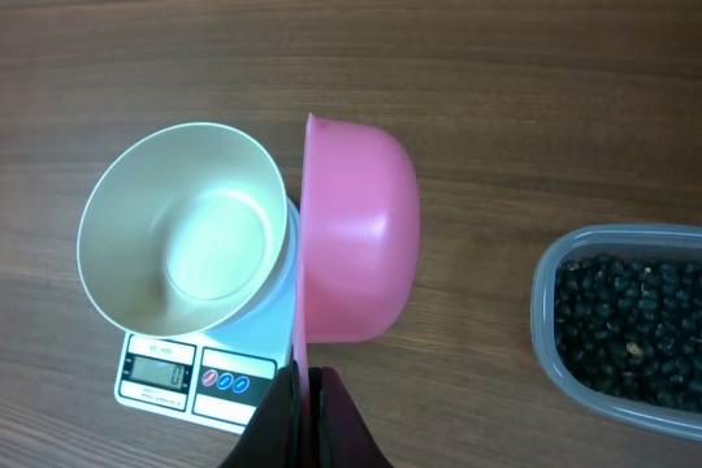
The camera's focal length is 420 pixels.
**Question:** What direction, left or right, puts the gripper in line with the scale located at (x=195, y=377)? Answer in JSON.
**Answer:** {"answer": "left"}

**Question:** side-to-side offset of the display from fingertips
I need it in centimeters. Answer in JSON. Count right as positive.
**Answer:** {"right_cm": -12.8}

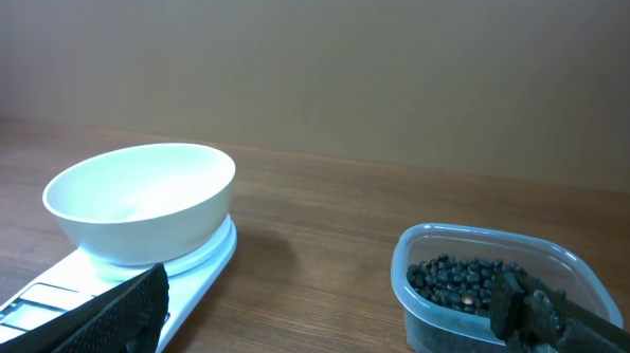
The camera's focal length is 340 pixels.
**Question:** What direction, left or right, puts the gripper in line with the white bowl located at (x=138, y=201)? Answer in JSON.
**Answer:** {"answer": "left"}

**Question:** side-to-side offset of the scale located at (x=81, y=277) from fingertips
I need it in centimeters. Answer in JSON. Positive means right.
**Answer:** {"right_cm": -23.8}

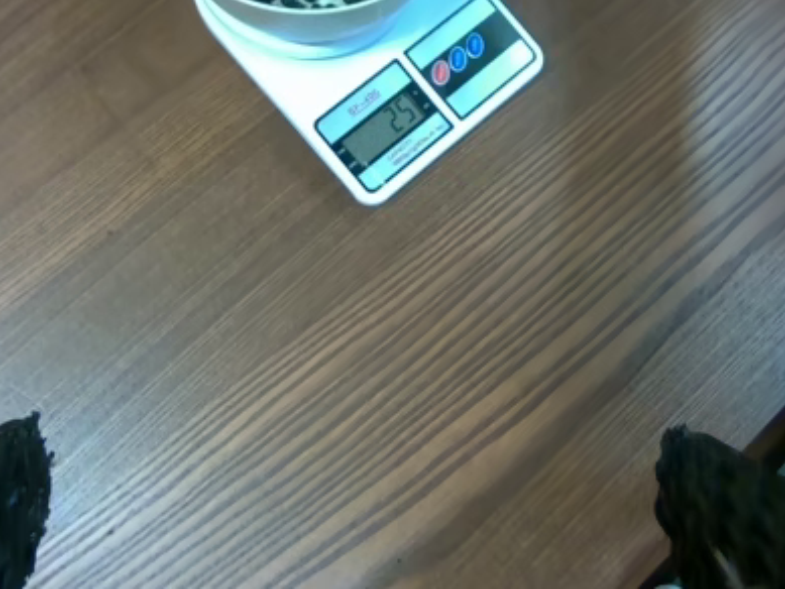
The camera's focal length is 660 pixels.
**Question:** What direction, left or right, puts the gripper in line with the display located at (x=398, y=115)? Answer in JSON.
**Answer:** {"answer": "right"}

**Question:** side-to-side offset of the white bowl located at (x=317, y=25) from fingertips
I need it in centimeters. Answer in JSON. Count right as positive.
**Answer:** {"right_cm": -2.5}

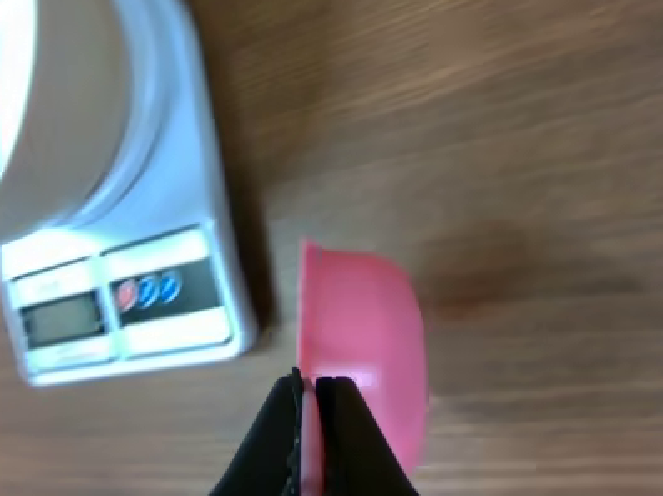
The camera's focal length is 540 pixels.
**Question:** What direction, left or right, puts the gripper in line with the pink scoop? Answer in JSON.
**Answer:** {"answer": "right"}

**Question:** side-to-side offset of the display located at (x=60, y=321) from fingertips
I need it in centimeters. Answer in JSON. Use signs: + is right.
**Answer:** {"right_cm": -13.6}

